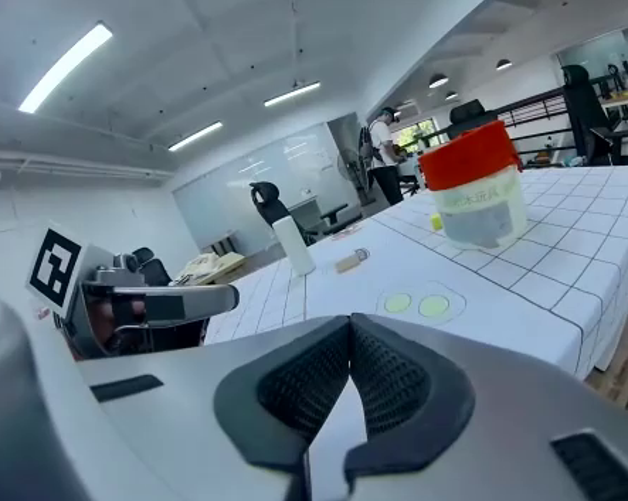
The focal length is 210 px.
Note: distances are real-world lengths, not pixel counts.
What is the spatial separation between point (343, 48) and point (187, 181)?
4710 mm

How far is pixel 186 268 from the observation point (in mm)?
1690

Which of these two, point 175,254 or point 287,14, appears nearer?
point 287,14

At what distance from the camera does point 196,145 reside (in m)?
4.539

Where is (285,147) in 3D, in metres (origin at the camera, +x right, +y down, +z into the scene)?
(-0.735, -2.391, 4.711)

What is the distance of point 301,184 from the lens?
488.0cm

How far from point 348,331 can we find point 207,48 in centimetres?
428.0

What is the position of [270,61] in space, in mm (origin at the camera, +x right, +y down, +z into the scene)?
(-1022, -3571, 3184)

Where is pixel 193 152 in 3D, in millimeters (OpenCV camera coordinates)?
(-2978, -2211, 4577)

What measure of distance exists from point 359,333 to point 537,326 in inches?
9.03

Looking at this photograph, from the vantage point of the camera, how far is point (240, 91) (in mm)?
3832

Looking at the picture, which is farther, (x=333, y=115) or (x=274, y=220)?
(x=333, y=115)

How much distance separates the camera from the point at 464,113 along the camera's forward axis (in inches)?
55.34

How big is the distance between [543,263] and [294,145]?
5.228m

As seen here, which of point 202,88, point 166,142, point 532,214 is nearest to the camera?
point 532,214

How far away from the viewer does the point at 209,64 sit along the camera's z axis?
2.759m

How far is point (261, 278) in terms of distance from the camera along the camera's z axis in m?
0.813

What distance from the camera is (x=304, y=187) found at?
4.898 metres

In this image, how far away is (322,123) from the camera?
4.667m

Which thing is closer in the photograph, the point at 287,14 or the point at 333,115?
the point at 287,14

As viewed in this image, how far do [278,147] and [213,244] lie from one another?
2.765m

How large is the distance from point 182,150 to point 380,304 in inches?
230.72

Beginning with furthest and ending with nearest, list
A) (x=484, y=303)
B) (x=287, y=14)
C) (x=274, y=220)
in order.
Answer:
(x=287, y=14), (x=274, y=220), (x=484, y=303)
